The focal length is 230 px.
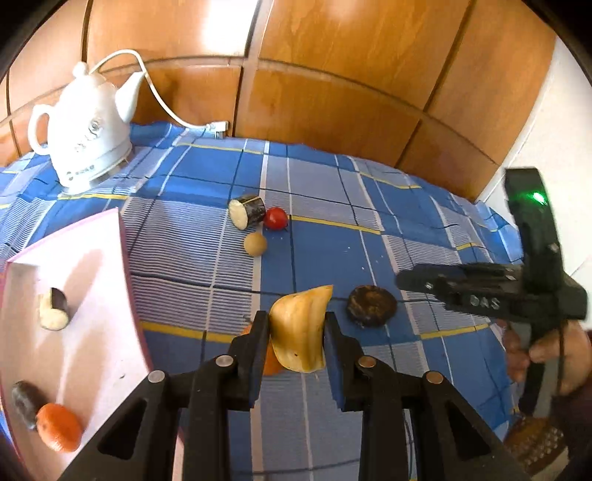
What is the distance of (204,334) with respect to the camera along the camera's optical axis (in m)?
0.166

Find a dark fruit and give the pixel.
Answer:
(24, 403)

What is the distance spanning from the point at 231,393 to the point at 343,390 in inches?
1.44

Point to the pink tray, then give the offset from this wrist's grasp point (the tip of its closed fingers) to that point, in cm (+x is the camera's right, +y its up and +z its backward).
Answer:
[122,259], offset (-14.4, 3.4, -2.1)

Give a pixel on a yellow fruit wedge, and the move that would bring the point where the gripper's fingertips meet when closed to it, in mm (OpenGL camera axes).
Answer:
(302, 326), offset (4, 2, 26)

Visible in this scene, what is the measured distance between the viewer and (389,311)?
19.2 cm

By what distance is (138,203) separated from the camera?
0.226 meters

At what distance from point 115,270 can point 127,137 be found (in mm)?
245

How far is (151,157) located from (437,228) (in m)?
0.524

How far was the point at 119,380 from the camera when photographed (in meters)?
0.116

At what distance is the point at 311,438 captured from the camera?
0.432 feet

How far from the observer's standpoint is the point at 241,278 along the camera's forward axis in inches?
8.22

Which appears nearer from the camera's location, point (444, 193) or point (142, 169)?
point (142, 169)

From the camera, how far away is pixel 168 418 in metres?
0.050

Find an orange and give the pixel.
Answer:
(59,427)

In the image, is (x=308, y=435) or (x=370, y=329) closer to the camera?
(x=308, y=435)

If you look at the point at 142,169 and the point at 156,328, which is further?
the point at 142,169

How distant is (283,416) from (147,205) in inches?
10.37

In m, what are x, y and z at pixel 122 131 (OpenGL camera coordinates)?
(-0.260, 0.191, -0.229)

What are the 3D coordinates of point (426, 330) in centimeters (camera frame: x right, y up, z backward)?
(15.2, -8.4, -22.2)

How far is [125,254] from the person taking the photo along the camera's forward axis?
169 millimetres

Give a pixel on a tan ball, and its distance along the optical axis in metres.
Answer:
(255, 244), 0.219 metres

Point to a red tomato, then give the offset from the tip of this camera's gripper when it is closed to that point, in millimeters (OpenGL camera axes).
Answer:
[275, 218], offset (-20, 78, -116)
